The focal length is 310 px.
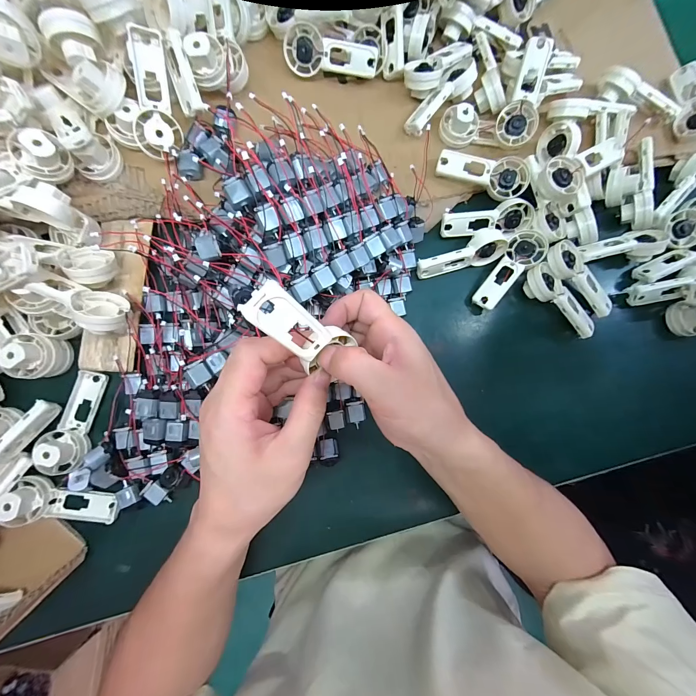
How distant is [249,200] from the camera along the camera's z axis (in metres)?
0.26

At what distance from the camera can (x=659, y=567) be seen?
28.9 centimetres

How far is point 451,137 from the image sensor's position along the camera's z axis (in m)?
0.34

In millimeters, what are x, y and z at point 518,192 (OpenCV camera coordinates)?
(177, -161, 326)

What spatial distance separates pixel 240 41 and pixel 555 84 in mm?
332

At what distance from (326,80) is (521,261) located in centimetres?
28.7

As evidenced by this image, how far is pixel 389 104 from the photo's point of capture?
34.1 centimetres

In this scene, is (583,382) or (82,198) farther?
(583,382)

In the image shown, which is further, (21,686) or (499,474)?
(21,686)

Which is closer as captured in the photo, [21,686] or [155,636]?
[155,636]

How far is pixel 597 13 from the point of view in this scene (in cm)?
38.1

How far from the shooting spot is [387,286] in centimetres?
32.3

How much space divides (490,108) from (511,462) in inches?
14.06

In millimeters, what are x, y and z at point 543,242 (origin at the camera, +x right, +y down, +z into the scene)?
(201, -109, 324)

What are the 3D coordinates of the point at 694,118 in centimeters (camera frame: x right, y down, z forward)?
(37.8, -25.1, 34.3)

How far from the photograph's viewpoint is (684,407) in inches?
14.66

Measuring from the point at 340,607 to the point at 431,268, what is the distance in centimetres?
33.4

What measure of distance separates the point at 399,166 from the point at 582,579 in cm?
41.9

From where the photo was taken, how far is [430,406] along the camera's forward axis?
0.623 ft

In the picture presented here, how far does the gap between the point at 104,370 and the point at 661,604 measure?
495 mm

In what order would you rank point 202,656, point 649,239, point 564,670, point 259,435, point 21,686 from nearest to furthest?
1. point 259,435
2. point 564,670
3. point 202,656
4. point 649,239
5. point 21,686

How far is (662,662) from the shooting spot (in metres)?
0.20

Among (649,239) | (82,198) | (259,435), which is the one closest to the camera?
(259,435)
